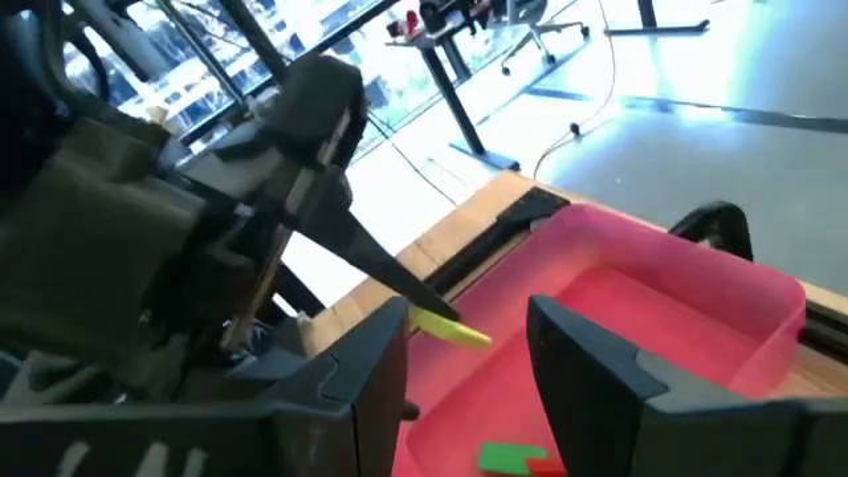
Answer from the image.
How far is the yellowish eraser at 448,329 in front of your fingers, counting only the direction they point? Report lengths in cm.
6.1 centimetres

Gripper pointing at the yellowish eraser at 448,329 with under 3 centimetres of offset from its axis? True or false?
false

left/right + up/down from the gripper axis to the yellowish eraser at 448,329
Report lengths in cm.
0.4 centimetres left / 4.3 centimetres down

